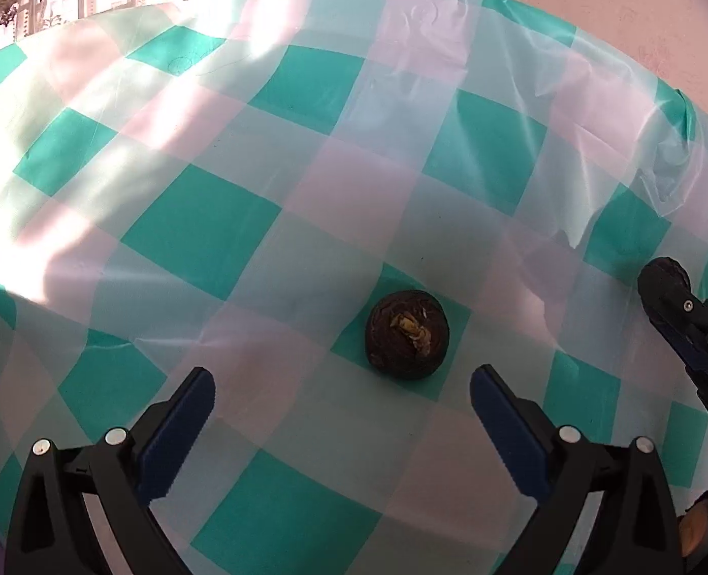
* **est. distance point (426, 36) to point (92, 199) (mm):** 201
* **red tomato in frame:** No
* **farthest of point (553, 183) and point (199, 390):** point (553, 183)
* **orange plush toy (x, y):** Orange plush toy not visible
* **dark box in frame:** No
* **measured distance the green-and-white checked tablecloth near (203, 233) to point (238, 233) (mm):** 17
